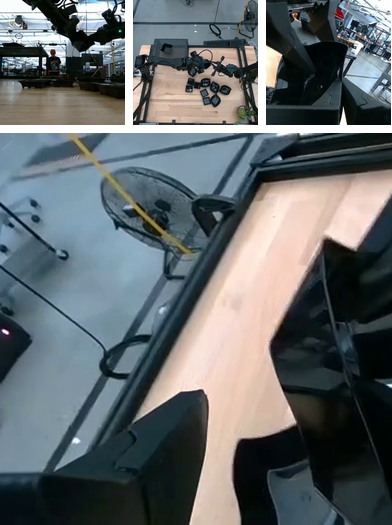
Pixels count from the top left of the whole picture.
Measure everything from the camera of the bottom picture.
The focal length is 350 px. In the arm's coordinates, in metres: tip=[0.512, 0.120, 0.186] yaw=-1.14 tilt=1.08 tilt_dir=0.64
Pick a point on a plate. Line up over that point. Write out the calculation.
Plate: pixel (365, 367)
Spot straight below the gripper: (282, 396)
Error right in the picture ≈ 0.026 m
Error up in the picture ≈ 0.019 m
Picture right, in the arm's axes = (cos(yaw), sin(yaw)) = (cos(-1.14), sin(-1.14)) = (0.418, -0.909)
Picture up, in the arm's axes = (-sin(yaw), cos(yaw)) = (0.909, 0.418)
Move = error right × picture right + error up × picture up = 0.026 × (0.418, -0.909) + 0.019 × (0.909, 0.418) = (0.028, -0.016) m
Goal = tip + move = (0.512, 0.120) + (0.028, -0.016) = (0.540, 0.104) m
Length of the move = √(0.028² + (-0.016)²) = 0.032 m
Lined up already (within 0.02 m)? 0.032 ≥ 0.02, so no
